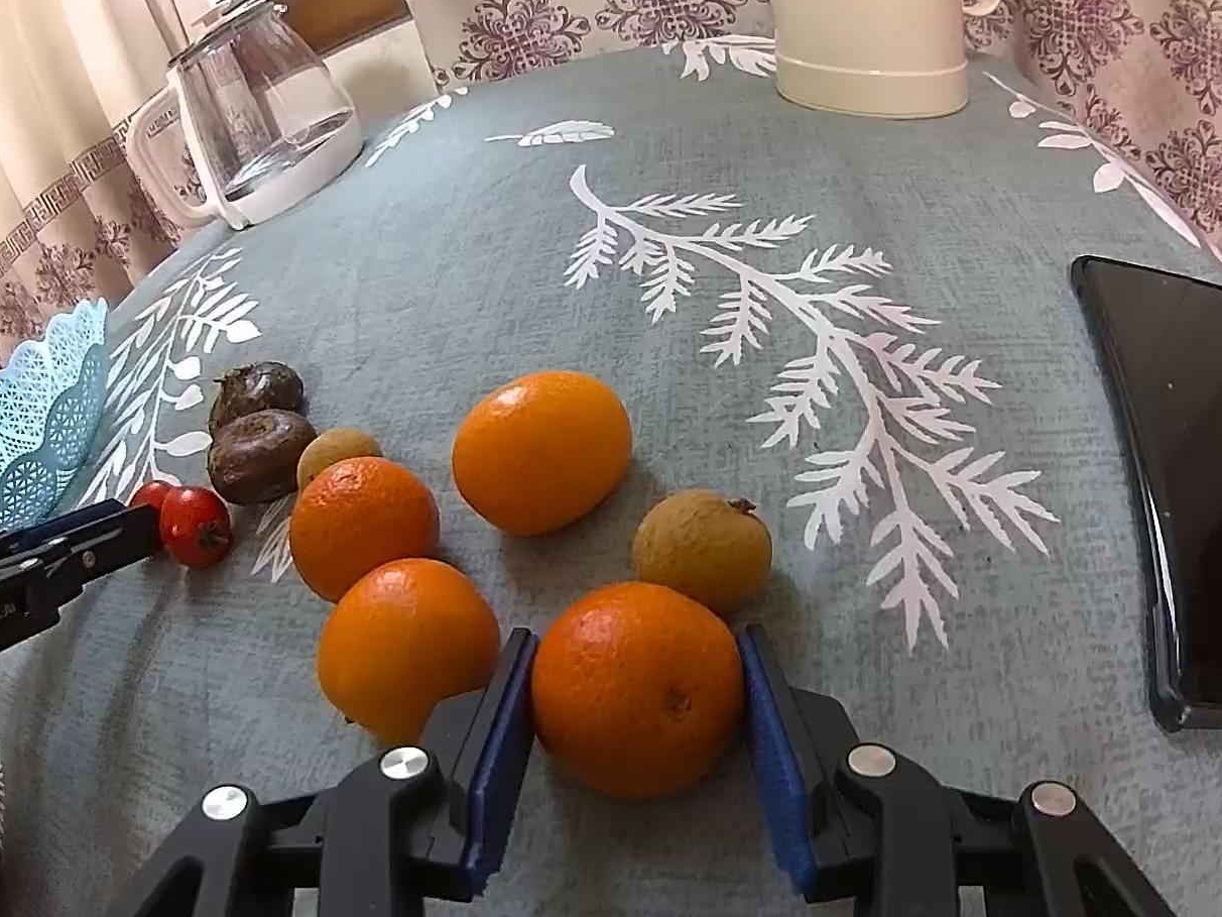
Jaw opening for the big orange located at (634, 674)? Approximately 36 mm.
I want to know how far the small yellow-brown fruit located at (707, 546) is from the camera. Approximately 120 mm.
